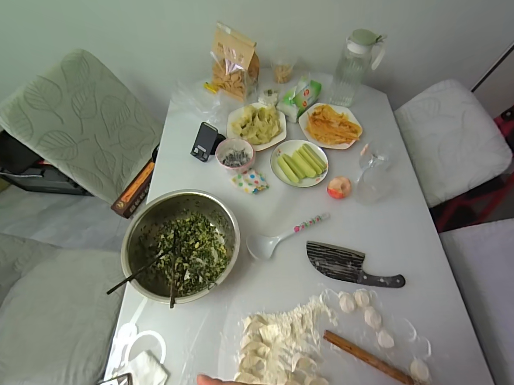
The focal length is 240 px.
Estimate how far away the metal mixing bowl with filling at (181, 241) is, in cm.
60.6
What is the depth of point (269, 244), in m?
0.647
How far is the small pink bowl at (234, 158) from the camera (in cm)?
75.9
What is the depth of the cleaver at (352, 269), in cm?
63.1
